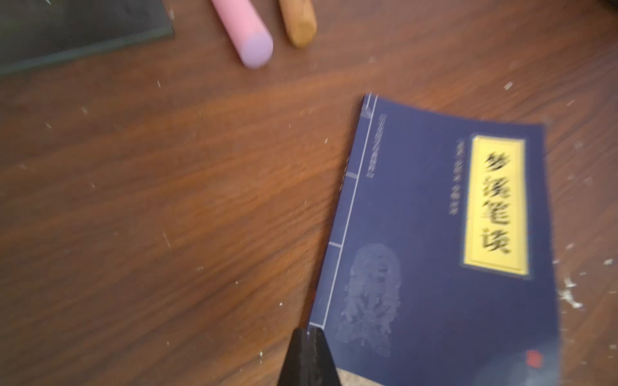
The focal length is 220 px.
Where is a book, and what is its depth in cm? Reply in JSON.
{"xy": [436, 303], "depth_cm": 14.2}
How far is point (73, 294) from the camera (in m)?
0.12
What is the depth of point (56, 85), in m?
0.14
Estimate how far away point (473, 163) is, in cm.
16.9
